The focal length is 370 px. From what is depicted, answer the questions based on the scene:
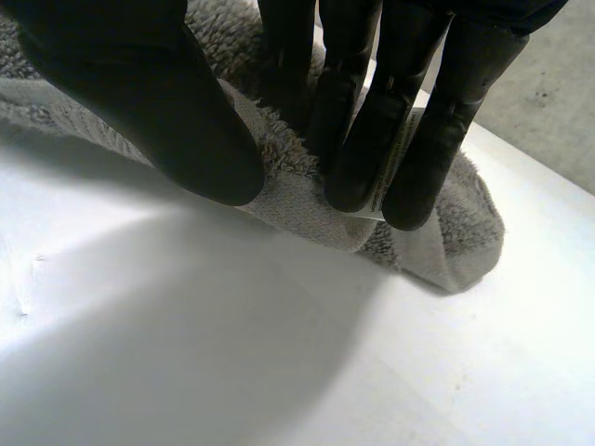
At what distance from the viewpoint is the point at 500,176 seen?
398mm

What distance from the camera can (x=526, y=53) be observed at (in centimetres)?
51.4

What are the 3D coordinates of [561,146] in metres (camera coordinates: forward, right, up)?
(0.523, 0.386, 0.106)

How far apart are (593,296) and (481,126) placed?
39.7cm

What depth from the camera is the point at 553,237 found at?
30.6cm

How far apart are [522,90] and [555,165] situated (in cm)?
12.1

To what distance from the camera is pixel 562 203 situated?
0.41 m

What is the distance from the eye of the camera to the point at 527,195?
37.8 centimetres

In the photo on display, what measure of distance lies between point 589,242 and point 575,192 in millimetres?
188

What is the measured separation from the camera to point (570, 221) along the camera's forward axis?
14.42 inches

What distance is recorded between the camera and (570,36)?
482 mm

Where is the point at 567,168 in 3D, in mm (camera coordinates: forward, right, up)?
(527, 398, 75)

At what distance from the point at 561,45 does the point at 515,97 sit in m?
0.08

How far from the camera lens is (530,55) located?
0.51 meters

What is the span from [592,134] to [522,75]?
123mm

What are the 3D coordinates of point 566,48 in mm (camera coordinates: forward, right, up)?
(488, 366, 231)

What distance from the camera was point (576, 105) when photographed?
49.9 centimetres
